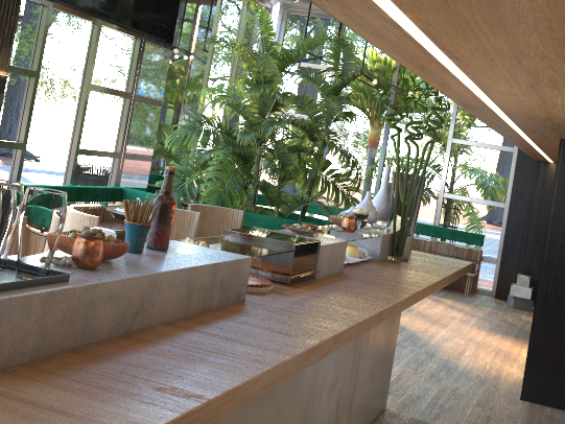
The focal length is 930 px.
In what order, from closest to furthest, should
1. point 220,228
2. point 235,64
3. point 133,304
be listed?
point 133,304
point 220,228
point 235,64

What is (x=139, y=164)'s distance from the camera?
35.0ft

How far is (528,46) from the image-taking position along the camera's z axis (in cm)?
279

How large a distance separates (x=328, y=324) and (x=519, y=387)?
507cm

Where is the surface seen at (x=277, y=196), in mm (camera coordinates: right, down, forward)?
(-60, -181, 10623)

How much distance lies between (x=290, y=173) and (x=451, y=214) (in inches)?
164

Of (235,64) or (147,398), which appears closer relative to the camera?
(147,398)

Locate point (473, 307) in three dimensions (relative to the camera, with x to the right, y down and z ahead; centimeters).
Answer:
(243, 120, 1205)

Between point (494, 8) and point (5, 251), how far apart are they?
1.32 meters

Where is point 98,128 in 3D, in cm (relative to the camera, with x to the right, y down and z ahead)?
(-204, -92, 1022)

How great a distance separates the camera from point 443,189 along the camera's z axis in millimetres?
13761

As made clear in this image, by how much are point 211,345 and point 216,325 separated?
0.89 feet

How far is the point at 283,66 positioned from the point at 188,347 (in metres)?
8.95

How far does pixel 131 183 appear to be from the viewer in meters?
10.7

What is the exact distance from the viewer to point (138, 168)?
420 inches

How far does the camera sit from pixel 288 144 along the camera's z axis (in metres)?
11.7

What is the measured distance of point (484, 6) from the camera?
227cm

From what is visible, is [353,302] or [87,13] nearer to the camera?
[353,302]

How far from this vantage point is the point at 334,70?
1052 centimetres

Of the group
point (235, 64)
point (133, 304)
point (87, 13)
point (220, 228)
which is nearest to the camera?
point (133, 304)

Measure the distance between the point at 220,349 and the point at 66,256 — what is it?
1.56 ft

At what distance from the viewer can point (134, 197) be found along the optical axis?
1056 centimetres

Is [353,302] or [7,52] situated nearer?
[353,302]
